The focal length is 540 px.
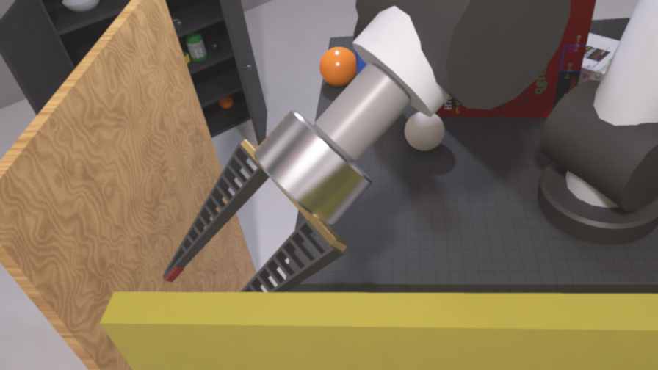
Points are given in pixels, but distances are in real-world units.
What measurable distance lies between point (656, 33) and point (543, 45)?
217 millimetres

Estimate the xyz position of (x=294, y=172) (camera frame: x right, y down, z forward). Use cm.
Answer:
(-2.4, -0.9, 38.1)

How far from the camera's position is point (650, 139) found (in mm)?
548

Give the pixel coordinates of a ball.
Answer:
(424, 131)

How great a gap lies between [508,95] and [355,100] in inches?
4.46

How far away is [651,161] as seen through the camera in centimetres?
55.7

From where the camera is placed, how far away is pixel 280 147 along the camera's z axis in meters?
0.39

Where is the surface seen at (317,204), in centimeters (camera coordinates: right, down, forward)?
(-0.8, 1.4, 38.7)

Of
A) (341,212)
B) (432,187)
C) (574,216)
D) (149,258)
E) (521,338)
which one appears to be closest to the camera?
(521,338)

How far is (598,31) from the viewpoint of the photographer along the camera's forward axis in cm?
98.9

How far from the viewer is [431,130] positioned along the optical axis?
0.76 meters

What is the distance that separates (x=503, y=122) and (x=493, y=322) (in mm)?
620

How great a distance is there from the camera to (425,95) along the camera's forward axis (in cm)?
38.3

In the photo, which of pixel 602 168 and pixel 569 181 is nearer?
pixel 602 168

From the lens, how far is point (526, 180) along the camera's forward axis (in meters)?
0.73

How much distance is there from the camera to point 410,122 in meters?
0.78

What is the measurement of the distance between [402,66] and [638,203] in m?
0.39

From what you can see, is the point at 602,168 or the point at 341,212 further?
the point at 602,168
